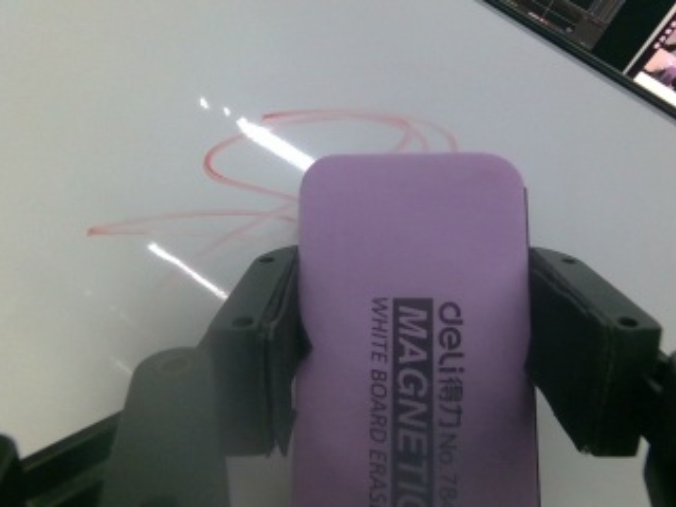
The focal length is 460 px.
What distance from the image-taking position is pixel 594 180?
12.1 centimetres

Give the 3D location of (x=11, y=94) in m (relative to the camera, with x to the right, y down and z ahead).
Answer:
(-0.096, -0.047, 0.142)

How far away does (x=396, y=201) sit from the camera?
0.088m

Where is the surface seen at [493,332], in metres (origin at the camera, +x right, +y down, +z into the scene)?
(0.030, 0.015, 0.085)

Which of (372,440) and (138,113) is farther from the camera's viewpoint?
(138,113)

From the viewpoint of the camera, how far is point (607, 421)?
0.217 feet

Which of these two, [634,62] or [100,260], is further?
[634,62]

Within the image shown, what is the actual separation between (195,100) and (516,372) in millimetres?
113

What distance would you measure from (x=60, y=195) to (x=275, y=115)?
0.215ft

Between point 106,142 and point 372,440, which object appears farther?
point 106,142

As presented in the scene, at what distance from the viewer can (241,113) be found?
0.438 ft

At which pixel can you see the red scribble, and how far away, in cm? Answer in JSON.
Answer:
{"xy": [273, 176], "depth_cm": 13.0}

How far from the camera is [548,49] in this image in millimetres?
126

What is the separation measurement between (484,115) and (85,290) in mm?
121

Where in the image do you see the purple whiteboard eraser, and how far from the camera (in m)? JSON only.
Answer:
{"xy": [415, 326], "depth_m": 0.086}

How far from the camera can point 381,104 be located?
12.9cm

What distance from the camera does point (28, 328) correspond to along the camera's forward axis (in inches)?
5.18

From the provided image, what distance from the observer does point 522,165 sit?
12.4cm
